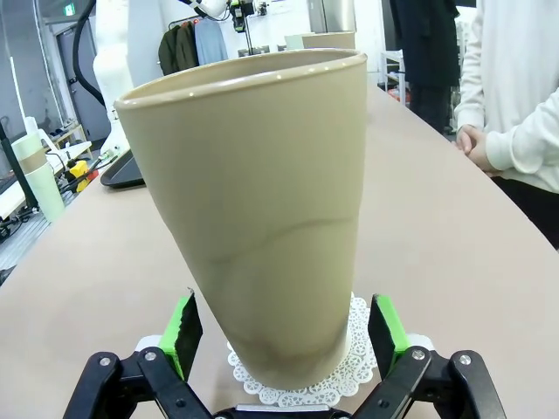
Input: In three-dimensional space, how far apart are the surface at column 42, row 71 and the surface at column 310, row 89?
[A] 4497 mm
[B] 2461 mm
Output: A
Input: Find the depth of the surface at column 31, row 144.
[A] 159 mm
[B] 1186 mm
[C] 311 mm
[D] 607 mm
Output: D
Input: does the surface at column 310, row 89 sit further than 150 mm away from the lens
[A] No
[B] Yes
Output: A
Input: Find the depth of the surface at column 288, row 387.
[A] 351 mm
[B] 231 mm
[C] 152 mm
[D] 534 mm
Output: C
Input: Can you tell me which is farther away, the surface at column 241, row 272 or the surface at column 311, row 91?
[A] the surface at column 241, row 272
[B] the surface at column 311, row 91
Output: A
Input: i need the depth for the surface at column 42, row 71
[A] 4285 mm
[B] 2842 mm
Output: B
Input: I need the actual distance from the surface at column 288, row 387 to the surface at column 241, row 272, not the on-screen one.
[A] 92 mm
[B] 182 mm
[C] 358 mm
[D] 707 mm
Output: A
